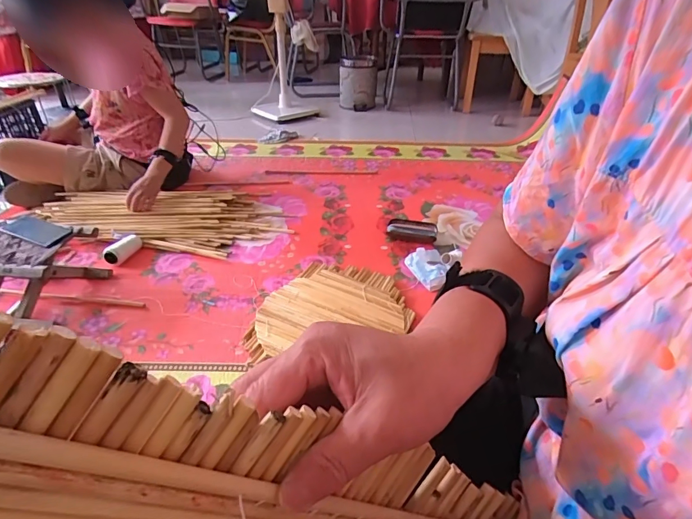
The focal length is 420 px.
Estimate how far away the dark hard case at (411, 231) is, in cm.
130.0
